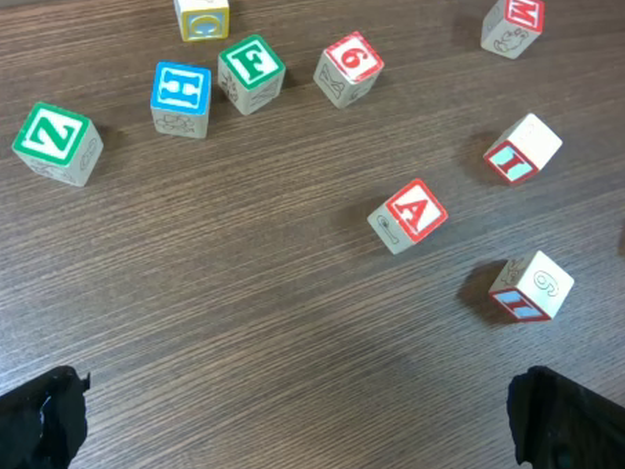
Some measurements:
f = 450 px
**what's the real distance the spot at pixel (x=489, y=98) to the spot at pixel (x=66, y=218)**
Best guess: 29.1 centimetres.

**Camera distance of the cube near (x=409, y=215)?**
25.5 centimetres, roughly.

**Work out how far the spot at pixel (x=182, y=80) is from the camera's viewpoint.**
Close to 24.6 centimetres.

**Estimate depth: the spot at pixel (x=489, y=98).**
Its depth is about 32.6 centimetres.

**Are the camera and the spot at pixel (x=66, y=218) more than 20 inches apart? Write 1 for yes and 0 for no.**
0

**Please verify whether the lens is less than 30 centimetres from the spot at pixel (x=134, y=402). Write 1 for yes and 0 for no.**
1

